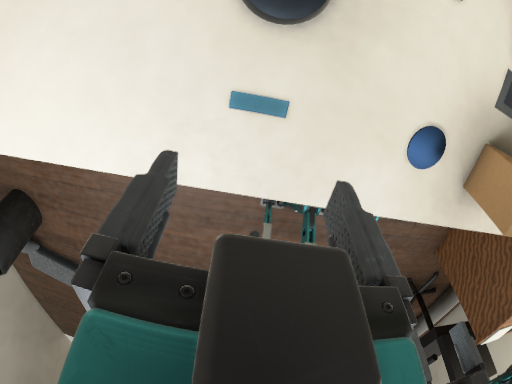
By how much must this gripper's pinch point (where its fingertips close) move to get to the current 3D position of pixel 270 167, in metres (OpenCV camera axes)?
(0.020, -0.029, 0.194)

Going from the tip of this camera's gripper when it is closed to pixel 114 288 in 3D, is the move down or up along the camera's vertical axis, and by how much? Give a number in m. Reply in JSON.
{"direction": "down", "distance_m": 0.030}

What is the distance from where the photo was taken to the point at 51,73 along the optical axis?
26.5 cm

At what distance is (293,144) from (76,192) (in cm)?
143.0

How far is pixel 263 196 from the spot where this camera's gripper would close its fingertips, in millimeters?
222

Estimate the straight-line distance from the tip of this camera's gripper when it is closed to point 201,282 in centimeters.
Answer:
9.6

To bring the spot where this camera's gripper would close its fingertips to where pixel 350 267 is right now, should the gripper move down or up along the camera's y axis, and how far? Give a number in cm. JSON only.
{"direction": "down", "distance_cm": 2.1}

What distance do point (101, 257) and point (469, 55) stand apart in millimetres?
433

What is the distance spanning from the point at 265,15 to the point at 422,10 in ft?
0.640

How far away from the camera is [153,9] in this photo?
23.3 cm

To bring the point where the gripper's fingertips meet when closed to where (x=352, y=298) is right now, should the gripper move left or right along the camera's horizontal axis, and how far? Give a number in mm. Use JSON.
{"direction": "right", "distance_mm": 19}

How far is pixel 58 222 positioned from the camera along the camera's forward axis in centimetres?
141.7

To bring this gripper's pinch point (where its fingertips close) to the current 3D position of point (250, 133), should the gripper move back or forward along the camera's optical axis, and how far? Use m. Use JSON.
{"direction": "forward", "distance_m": 0.167}

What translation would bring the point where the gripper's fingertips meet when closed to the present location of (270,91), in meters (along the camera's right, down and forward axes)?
(0.017, -0.113, 0.135)

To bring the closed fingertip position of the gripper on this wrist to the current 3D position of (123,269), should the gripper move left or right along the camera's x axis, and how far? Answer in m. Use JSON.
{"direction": "left", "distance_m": 0.037}

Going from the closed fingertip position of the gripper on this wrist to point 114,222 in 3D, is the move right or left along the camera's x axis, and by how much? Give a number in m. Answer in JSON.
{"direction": "left", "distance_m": 0.054}

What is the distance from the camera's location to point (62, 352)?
261.5cm

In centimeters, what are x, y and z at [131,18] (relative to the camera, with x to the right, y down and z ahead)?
(-14.5, -20.2, 23.7)

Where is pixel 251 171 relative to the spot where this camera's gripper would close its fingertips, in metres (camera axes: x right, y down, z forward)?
(-0.006, -0.024, 0.198)

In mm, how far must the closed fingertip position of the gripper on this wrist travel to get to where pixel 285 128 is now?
182
